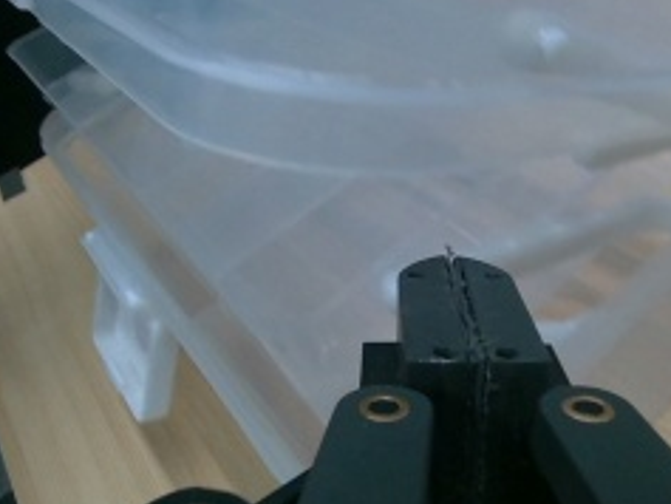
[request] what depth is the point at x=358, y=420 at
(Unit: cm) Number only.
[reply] 7.0
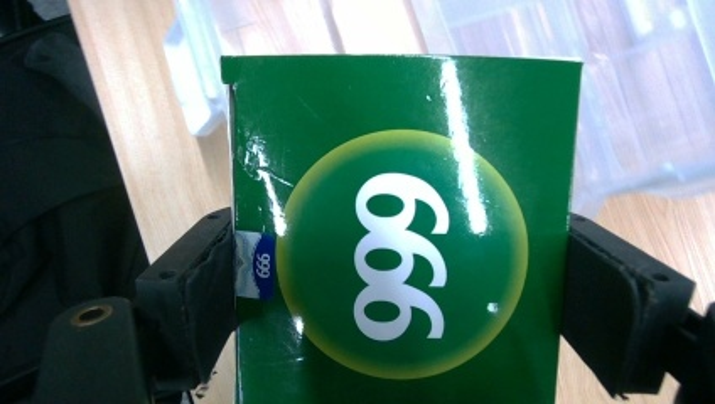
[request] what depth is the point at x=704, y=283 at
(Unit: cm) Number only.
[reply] 30.6
